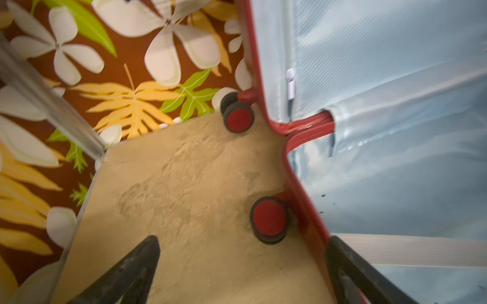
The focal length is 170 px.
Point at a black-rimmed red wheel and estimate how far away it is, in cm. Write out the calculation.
Location: (269, 220)
Edges: (250, 220), (288, 220)
Span in pixels = 288 - 250 = 38 px
Actual span ≈ 5.2 cm
Distance from the camera = focal length × actual span / span in pixels = 170 × 5.2 / 38 = 23.3 cm
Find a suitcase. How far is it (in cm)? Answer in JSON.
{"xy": [369, 74], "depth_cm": 23.6}
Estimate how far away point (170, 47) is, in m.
0.413
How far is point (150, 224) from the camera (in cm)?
31.2
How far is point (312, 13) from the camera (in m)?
0.186
